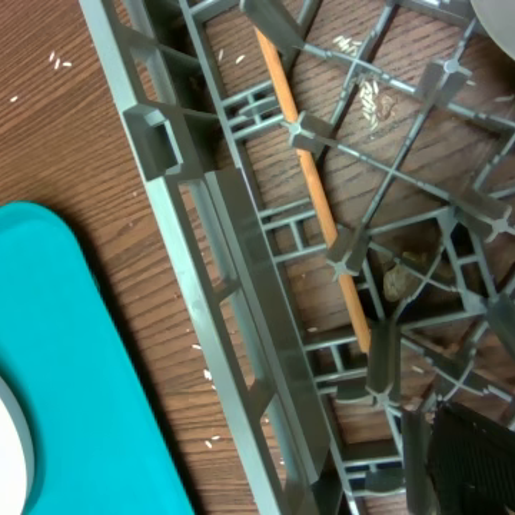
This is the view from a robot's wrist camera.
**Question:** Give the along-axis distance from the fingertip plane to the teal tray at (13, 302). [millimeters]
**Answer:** 236mm.

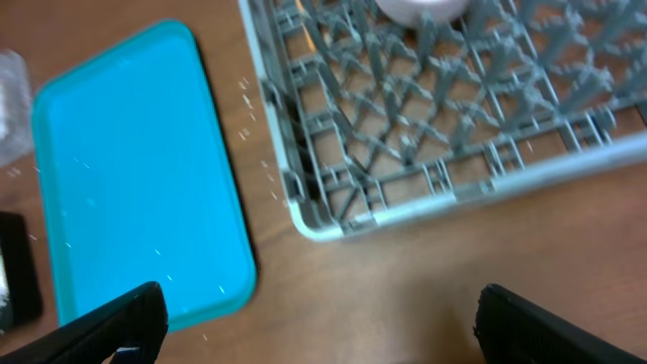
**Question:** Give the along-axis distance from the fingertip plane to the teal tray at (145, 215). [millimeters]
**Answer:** 318mm.

